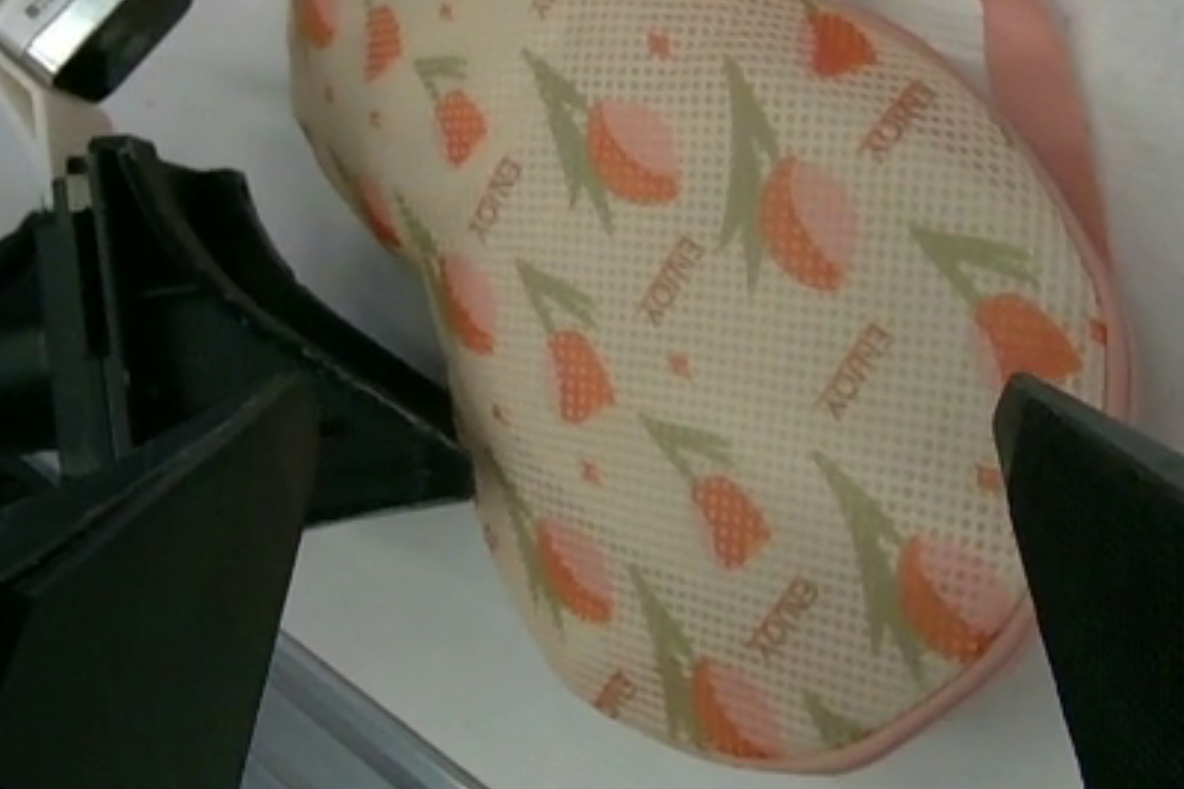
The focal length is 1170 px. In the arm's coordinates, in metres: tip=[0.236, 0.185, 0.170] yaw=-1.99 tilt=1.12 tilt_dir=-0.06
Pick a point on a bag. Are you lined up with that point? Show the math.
Bag: at (695, 243)
Where the gripper would land if lowered vertically: (969, 371)
Offset right in the image: about -0.060 m
Offset up in the image: about 0.030 m
Image right, in the arm's axes = (cos(yaw), sin(yaw)) = (cos(-1.99), sin(-1.99)) = (-0.407, -0.913)
Image up, in the arm's axes = (-sin(yaw), cos(yaw)) = (0.913, -0.407)
Move = offset right * image right + offset up * image up = -0.060 * (-0.407, -0.913) + 0.030 * (0.913, -0.407) = (0.052, 0.043) m
New position = tip + move = (0.236, 0.185) + (0.052, 0.043) = (0.288, 0.228) m
Distance to move = sqrt(0.052^2 + 0.043^2) = 0.067 m
Lined up (within 0.02 m)? 0.067 >= 0.02, so no
